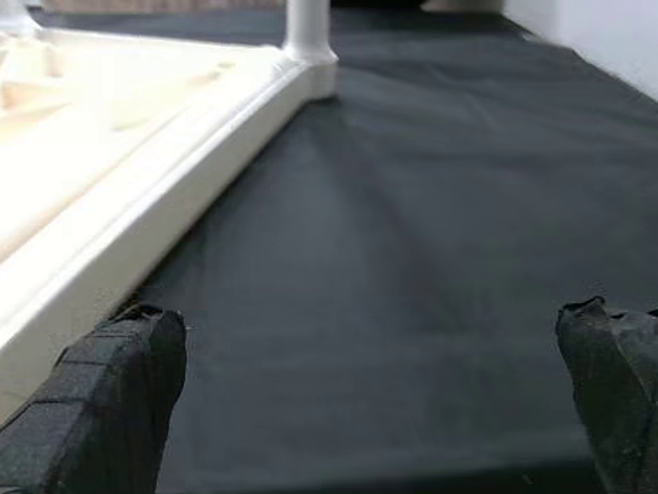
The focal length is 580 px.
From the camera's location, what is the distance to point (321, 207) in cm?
37.0

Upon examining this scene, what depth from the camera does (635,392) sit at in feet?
0.267

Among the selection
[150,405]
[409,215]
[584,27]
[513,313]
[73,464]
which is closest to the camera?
[73,464]

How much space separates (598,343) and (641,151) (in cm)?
45.0

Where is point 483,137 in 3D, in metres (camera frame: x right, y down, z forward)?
(0.128, -0.092, 0.488)

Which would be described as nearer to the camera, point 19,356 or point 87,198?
point 19,356

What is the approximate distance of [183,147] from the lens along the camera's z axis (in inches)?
13.93

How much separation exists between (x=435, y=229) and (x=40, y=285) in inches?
8.55

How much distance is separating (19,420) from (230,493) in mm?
135

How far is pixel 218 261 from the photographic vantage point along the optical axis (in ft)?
1.015

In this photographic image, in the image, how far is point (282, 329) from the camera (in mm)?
262

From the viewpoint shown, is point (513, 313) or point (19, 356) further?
point (513, 313)

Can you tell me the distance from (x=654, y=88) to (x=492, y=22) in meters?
0.359

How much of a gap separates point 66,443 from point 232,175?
1.109ft

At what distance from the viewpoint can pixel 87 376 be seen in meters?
0.075

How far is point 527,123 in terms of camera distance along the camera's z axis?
524 millimetres

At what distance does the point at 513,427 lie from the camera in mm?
218

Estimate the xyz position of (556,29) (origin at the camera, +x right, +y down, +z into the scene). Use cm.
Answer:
(31.2, -30.0, 80.6)

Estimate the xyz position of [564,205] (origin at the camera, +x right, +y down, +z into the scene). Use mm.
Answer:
(156, -28, 388)

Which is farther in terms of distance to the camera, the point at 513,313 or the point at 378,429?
the point at 513,313

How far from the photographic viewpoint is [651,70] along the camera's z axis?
2.054 ft

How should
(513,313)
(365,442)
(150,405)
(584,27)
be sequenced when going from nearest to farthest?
1. (150,405)
2. (365,442)
3. (513,313)
4. (584,27)

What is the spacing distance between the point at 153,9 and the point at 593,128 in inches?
39.54
